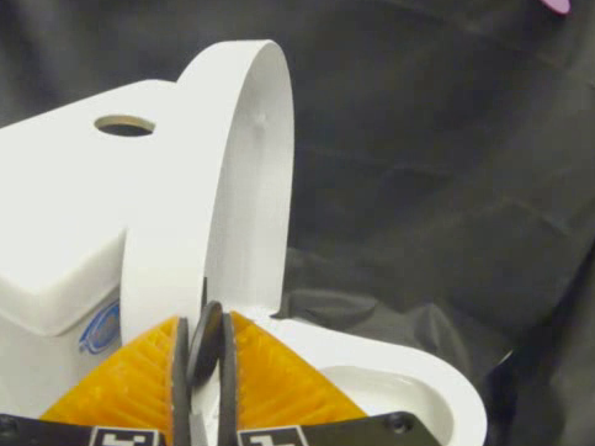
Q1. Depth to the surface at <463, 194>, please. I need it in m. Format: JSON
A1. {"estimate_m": 0.931}

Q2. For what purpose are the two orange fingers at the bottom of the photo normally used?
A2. Gripping objects

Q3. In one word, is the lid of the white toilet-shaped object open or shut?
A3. Open

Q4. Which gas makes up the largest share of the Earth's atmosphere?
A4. Nitrogen

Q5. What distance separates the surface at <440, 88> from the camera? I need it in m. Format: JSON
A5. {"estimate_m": 0.778}

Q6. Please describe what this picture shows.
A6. A gripper with orange fingers is positioned at a white, toilet-shaped object in front of dark, wrinkled sheeting.

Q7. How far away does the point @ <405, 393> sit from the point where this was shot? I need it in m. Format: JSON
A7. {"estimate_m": 0.582}

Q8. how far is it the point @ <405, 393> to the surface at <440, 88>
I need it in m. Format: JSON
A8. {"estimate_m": 0.682}

